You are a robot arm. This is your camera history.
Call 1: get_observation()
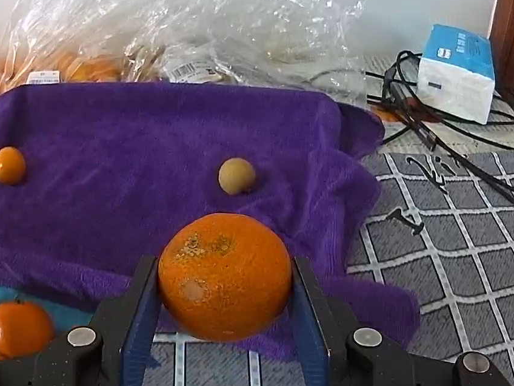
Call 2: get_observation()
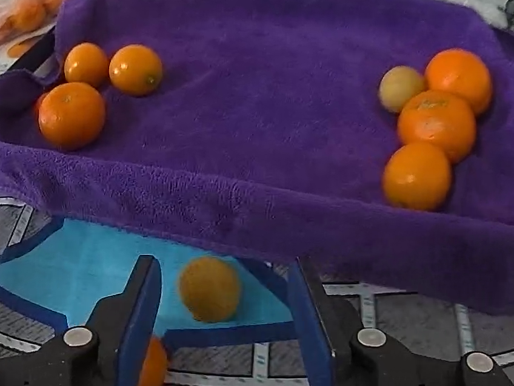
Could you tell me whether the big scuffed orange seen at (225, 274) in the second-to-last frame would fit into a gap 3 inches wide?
yep
